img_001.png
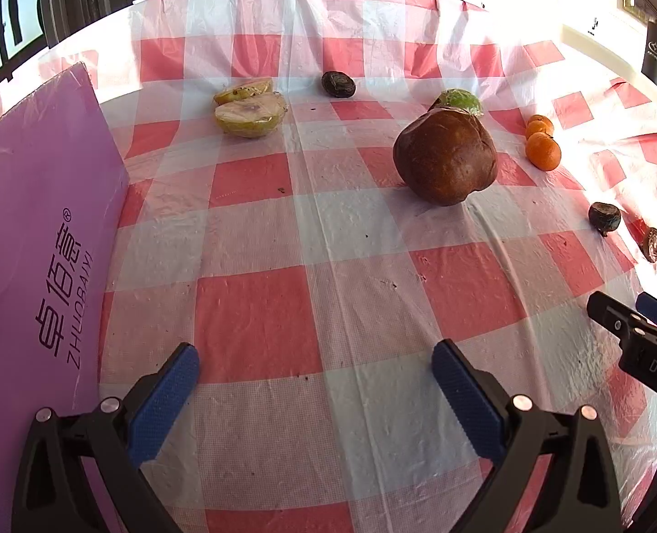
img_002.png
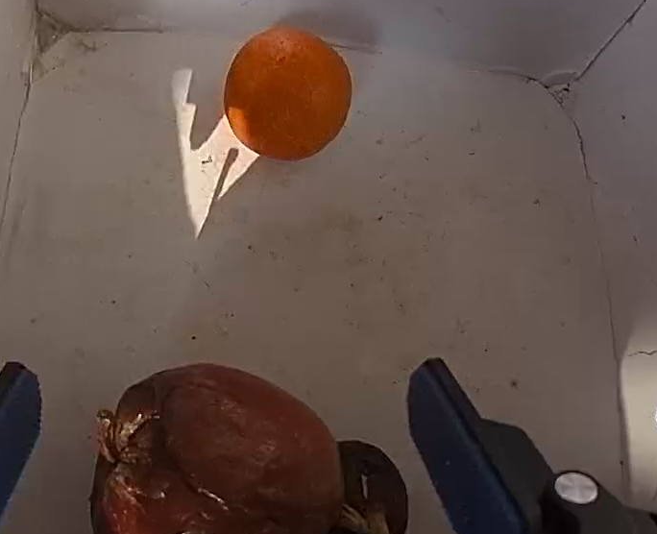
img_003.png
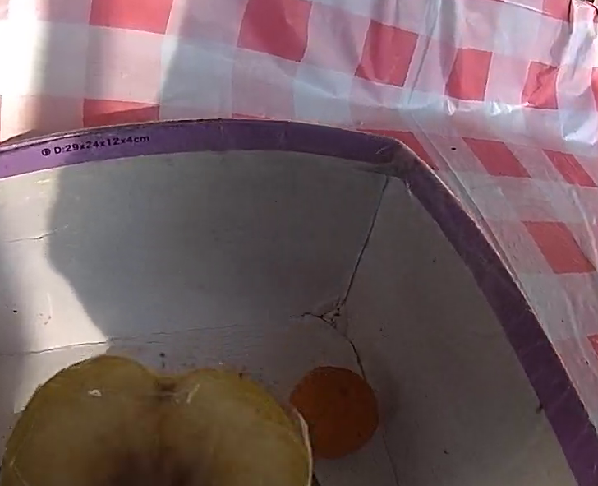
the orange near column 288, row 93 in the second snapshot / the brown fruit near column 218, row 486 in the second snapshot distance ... 12 cm.
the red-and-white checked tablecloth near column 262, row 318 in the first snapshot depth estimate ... 12 cm.
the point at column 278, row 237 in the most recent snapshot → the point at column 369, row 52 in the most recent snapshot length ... 27 cm.
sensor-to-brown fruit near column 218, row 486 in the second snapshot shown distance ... 12 cm.
